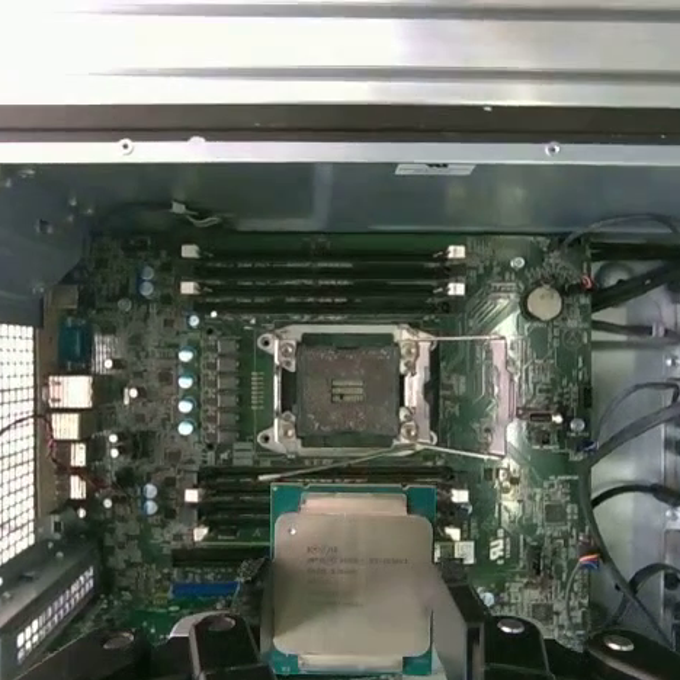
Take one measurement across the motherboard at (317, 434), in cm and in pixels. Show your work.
Actual span ≈ 29.9 cm
Edges: (54, 431), (588, 438)
Apparent span = √((588 - 54)² + (438 - 431)²) = 534 px
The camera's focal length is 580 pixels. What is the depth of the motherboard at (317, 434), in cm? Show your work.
Distance from the camera = focal length × actual span / apparent span = 580 × 29.9 / 534 = 32.5 cm
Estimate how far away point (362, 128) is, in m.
0.183
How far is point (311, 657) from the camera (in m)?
0.154
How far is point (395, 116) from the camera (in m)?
0.182
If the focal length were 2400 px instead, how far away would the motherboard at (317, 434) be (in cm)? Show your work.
Distance from the camera = focal length × actual span / apparent span = 2400 × 29.9 / 534 = 134.4 cm
